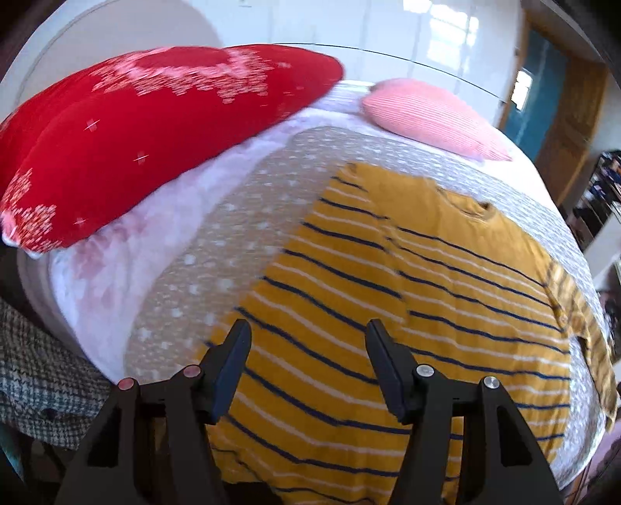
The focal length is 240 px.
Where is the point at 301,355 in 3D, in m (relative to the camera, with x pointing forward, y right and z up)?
(0.183, -0.005, -0.077)

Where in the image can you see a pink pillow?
(431, 117)

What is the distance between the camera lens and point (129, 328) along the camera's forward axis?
18.7cm

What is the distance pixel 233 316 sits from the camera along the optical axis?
0.203 m

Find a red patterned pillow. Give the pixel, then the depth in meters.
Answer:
(148, 128), 0.238 meters

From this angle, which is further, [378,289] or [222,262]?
[222,262]

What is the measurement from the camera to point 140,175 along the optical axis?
26.8cm

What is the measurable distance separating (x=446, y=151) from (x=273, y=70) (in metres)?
0.466

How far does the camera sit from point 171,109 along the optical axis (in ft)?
0.833

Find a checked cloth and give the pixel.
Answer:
(43,392)

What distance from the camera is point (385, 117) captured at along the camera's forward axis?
46.8cm

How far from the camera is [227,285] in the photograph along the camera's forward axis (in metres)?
0.225

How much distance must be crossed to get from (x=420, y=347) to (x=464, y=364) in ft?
0.176

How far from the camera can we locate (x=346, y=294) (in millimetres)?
213

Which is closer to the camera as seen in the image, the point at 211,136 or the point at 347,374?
the point at 347,374

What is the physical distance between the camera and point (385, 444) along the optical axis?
0.460 ft

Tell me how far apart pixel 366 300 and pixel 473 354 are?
13.2cm

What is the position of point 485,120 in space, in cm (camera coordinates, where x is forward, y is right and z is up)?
(40.6, 45.8, 36.3)

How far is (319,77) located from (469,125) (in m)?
0.462
